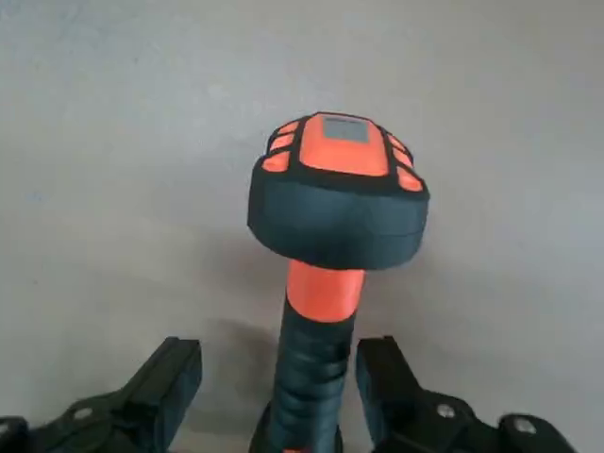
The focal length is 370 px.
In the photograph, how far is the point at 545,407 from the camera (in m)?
0.22

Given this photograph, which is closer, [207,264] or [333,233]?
[333,233]

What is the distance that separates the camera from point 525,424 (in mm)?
84

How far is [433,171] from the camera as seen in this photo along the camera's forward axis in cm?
20.8

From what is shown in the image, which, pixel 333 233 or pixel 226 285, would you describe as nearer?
pixel 333 233

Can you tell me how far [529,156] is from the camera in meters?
0.21

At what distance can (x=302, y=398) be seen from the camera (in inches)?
5.91

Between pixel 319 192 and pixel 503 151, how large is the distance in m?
0.14

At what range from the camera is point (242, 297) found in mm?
220

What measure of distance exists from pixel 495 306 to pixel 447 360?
0.04 metres

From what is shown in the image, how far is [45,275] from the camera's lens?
0.22m

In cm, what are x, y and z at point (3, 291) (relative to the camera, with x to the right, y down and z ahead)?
(-18.6, 3.8, 22.4)

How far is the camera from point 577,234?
210 mm

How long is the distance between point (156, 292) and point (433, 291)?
0.17 metres

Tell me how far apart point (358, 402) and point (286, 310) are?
11.1cm

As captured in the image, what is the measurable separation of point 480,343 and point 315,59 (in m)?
0.19

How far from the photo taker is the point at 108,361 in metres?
0.23

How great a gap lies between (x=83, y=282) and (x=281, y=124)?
0.15 meters

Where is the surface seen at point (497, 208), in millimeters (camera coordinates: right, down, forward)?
(111, -13, 210)

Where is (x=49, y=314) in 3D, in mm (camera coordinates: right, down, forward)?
(-158, 52, 224)

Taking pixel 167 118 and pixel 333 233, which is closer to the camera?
pixel 333 233
